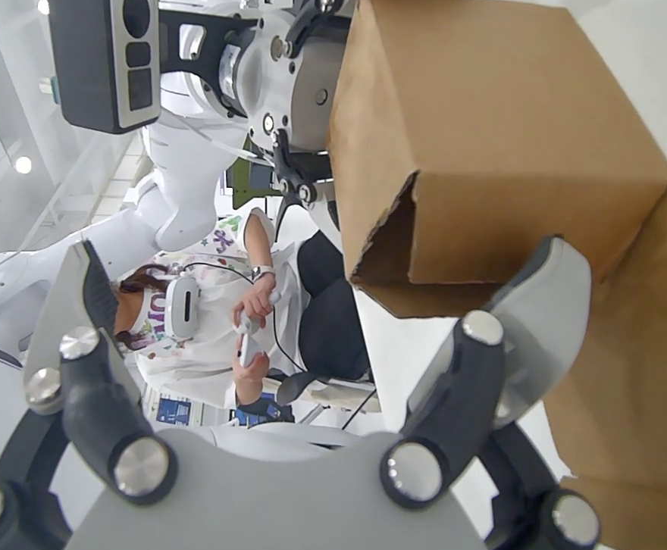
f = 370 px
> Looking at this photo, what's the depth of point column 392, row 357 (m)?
Roughly 0.343 meters from the viewpoint.
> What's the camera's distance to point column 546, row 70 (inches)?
About 4.2 inches.
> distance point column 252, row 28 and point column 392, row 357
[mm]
About 284 millimeters apart.
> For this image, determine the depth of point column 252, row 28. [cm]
18.0 centimeters, roughly.
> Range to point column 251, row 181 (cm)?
About 102.7 centimeters.
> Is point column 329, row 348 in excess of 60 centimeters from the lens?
yes
